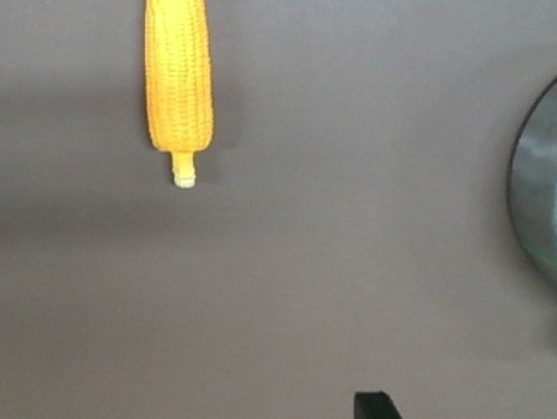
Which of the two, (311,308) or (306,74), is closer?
(306,74)

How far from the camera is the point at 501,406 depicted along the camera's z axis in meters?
0.632

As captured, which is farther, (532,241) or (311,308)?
(311,308)

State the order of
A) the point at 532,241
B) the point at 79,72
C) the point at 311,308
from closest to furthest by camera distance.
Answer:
1. the point at 79,72
2. the point at 532,241
3. the point at 311,308

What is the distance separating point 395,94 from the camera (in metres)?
0.540

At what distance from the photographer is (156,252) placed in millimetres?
564

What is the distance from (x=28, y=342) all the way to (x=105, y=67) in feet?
0.841

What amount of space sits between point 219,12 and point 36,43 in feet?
0.487

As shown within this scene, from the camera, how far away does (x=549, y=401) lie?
0.634 metres

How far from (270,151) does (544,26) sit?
23.6 centimetres

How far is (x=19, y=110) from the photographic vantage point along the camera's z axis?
51.9 centimetres

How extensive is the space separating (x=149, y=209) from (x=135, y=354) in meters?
0.136

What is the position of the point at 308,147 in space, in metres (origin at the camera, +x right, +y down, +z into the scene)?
(0.023, -0.051, 0.547)

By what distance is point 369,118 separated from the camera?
1.786 feet

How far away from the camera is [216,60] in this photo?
52.1 cm

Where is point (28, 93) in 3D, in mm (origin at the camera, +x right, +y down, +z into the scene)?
(-204, -94, 515)

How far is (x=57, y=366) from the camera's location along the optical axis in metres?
0.588
